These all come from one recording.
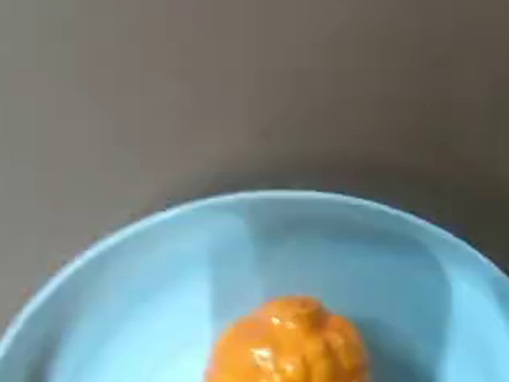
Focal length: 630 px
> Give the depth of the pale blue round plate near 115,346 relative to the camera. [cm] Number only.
19.2
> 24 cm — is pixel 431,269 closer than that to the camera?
yes
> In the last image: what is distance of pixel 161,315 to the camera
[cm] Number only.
19.1
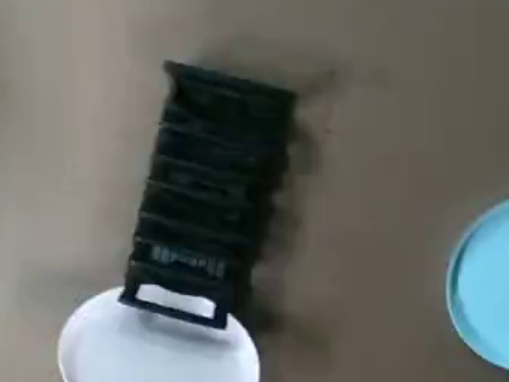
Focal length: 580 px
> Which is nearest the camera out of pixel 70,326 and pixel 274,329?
pixel 70,326
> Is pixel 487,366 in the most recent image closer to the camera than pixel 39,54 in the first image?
no
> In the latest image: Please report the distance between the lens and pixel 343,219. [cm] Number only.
60.8
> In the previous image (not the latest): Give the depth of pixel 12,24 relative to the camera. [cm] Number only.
18.2
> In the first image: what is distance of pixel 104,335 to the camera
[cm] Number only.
19.1
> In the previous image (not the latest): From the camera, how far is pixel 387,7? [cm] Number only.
18.2
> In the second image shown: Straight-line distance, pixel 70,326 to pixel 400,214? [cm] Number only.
34.7
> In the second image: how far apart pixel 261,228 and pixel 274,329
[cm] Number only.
11.0
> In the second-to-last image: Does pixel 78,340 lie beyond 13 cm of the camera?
yes
